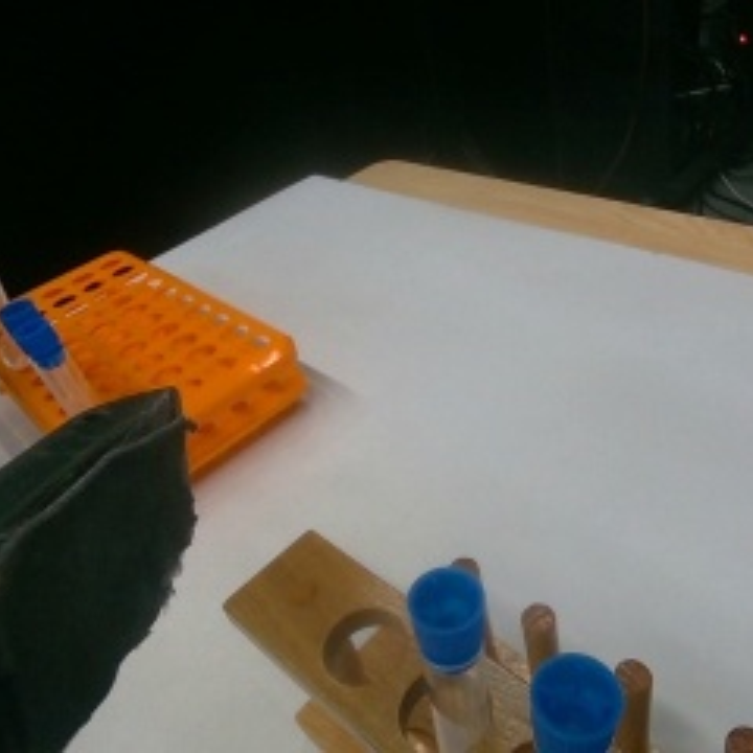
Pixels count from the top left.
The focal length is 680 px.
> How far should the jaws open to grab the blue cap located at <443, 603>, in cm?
1.5 cm
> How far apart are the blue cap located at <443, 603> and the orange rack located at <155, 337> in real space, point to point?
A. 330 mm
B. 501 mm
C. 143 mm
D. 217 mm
A
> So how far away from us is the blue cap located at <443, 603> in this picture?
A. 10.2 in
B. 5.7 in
B
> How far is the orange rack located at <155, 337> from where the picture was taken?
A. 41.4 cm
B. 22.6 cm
A
